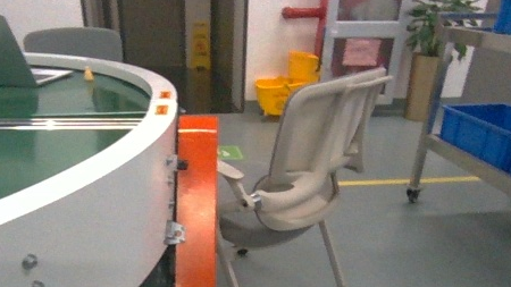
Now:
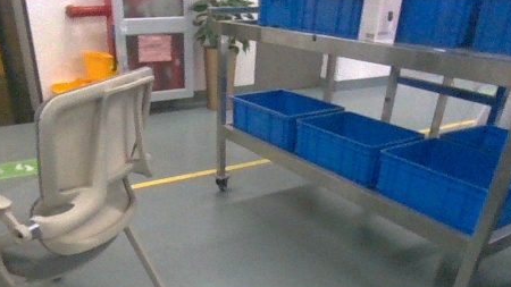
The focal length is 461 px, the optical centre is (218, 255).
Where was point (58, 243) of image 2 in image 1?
[270, 218]
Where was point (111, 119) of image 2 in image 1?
[344, 113]
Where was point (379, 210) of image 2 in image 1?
out of view
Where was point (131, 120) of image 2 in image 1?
[357, 117]
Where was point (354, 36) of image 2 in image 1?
out of view
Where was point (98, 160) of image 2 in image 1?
[324, 149]
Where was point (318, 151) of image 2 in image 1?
out of view
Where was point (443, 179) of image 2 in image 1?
out of view
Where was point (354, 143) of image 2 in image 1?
out of view
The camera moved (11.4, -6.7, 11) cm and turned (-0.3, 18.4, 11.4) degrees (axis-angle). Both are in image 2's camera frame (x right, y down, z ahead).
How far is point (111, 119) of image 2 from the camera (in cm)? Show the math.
Same point in image 1: (344, 113)
Lens distortion: small
Corrected for the turn = (344, 113) rotated by (0.3, -18.4, -11.4) degrees = (164, 107)
Disparity in x = 164 − 111 = 53 px
Pixels from centre = 164 − 218 = -54 px
Depth = (focal length × move right − pixels from centre × move ahead) / disparity = (461 × 11.4 − (-54) × 11) / 53 = (5255.4 − (-594)) / 53 = 5849.4 / 53 = 110.4 cm
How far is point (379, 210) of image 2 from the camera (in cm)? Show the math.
Same point in image 1: out of view, so can't triangulate
Depth by eye ≈ 165.6 cm
